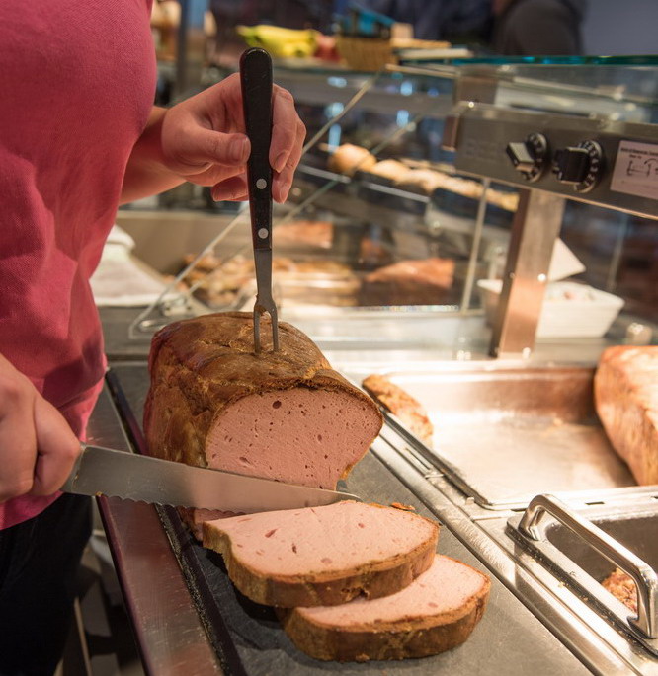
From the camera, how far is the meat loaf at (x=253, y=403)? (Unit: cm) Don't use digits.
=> eighty-six centimetres
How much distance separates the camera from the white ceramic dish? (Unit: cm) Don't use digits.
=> one hundred forty-two centimetres
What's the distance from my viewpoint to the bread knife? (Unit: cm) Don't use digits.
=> eighty-three centimetres
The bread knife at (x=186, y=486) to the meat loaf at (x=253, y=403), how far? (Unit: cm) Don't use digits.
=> eight centimetres
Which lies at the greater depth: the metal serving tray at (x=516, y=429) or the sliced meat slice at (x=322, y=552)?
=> the metal serving tray
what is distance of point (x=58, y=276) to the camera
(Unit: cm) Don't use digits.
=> eighty-six centimetres
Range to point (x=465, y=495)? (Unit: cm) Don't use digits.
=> ninety-five centimetres
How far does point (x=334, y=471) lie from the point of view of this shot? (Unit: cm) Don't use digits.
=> ninety-one centimetres
